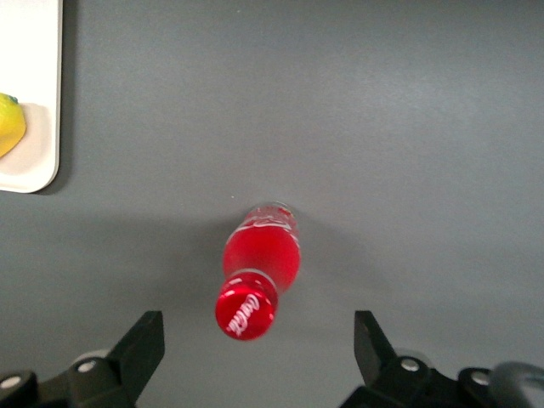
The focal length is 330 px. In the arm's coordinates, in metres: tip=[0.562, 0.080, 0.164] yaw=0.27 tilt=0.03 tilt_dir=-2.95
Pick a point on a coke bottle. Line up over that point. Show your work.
Coke bottle: at (261, 255)
Spot straight below the gripper: (255, 317)
Offset right in the picture ~ 0.002 m
Offset up in the picture ~ 0.021 m
Picture right, in the arm's axes = (cos(yaw), sin(yaw)) = (cos(0.27), sin(0.27)) = (0.964, 0.267)
Picture up, in the arm's axes = (-sin(yaw), cos(yaw)) = (-0.267, 0.964)
Move = offset right * picture right + offset up * picture up = 0.002 * (0.964, 0.267) + 0.021 * (-0.267, 0.964) = (-0.004, 0.021) m
Target = tip + move = (0.562, 0.080) + (-0.004, 0.021) = (0.558, 0.101) m
Length of the move = sqrt((-0.004)**2 + 0.021**2) = 0.021 m
Lined up before the move (within 0.02 m)? 0.021 >= 0.02, so no
